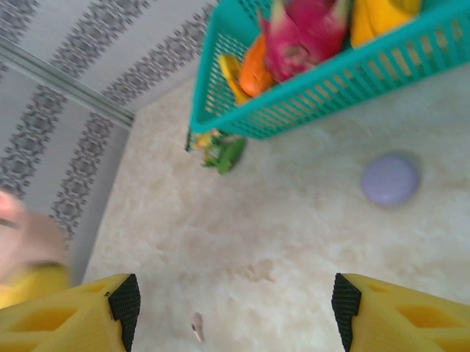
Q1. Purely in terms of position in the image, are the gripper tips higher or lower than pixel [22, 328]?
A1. Higher

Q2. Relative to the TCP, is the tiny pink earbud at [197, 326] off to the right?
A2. No

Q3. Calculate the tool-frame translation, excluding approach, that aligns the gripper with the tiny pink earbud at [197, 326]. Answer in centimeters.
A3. 5 cm left, 26 cm down

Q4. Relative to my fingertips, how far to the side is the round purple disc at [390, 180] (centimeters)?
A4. 14 cm right

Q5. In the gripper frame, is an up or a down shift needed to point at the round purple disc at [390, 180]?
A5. Down

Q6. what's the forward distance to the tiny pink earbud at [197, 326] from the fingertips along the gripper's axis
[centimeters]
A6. 18 cm

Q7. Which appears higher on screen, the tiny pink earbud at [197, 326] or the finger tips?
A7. The finger tips

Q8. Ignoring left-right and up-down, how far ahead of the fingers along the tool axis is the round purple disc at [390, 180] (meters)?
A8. 0.17 m

